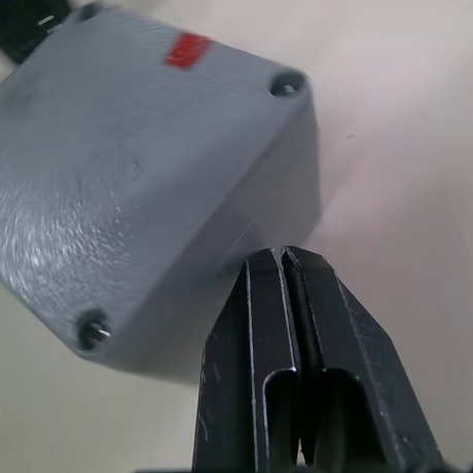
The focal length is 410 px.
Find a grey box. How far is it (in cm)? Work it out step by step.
Pixel: (114, 182)
Edges: (25, 304), (262, 59)
Span in the image = √((262 − 25)² + (304 − 59)²) = 341 px
Actual span ≈ 6.8 cm
Distance from the camera = focal length × actual span / span in the image = 410 × 6.8 / 341 = 8.2 cm
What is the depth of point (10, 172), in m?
0.089
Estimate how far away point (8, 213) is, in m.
0.084
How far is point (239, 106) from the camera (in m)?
0.083
